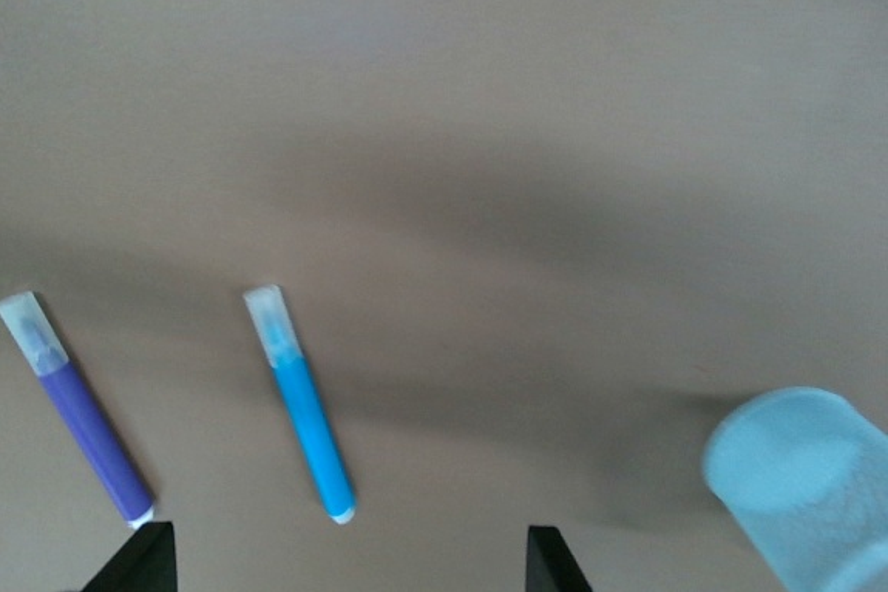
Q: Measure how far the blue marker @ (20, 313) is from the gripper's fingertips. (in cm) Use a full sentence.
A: Distance from the claw tips to the blue marker @ (20, 313) is estimated at 19 centimeters.
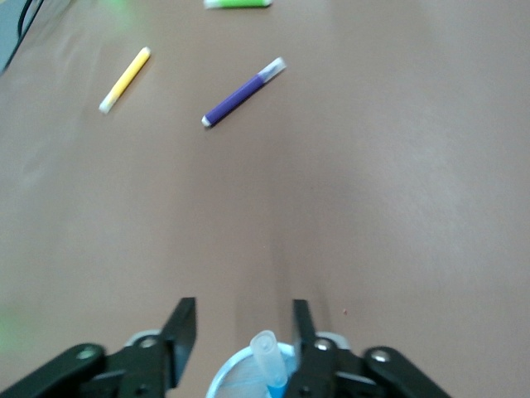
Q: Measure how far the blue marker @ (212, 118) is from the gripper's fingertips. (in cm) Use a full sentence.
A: Distance from the claw tips to the blue marker @ (212, 118) is estimated at 32 centimeters.
